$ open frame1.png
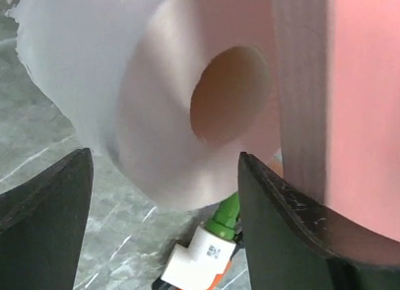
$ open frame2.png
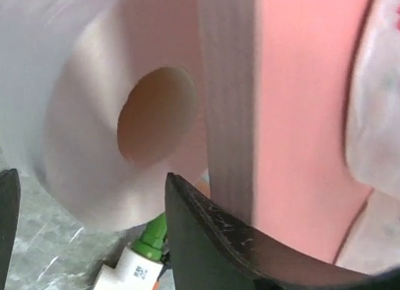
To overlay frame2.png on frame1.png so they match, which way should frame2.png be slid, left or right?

right

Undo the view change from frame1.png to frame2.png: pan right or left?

left

